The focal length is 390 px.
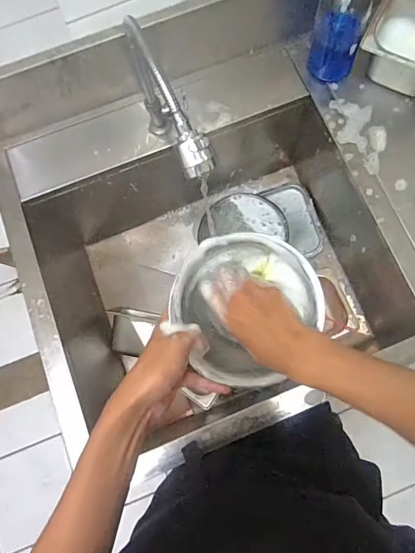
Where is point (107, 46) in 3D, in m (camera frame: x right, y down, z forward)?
(-0.174, -0.405, 0.694)

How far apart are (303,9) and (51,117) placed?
55.0cm

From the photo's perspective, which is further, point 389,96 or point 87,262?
point 87,262

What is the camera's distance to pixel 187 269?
460mm

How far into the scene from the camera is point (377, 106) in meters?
0.766

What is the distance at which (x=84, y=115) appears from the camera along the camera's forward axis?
0.795 meters

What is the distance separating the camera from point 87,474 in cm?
39.4

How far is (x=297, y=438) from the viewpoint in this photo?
0.569m

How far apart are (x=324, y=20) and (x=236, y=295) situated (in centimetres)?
55.9

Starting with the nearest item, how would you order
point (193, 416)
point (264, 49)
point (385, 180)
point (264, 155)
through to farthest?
point (385, 180), point (264, 49), point (193, 416), point (264, 155)

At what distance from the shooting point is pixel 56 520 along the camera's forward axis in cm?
38.6

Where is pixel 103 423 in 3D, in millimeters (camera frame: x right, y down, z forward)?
(-101, 145, 400)

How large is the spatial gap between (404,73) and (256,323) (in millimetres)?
603

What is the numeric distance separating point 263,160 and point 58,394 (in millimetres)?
745

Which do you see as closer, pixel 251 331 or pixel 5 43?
pixel 251 331

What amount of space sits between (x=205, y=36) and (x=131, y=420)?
0.728 meters

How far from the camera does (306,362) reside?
0.406 metres

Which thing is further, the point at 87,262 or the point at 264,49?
the point at 87,262

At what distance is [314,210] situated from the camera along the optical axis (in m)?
1.025

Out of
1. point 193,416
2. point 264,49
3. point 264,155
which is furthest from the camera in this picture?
point 264,155

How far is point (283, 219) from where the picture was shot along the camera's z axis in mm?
982

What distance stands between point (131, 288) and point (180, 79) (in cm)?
55.0

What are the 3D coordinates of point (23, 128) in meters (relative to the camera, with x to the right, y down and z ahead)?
(-0.358, -0.291, 0.791)
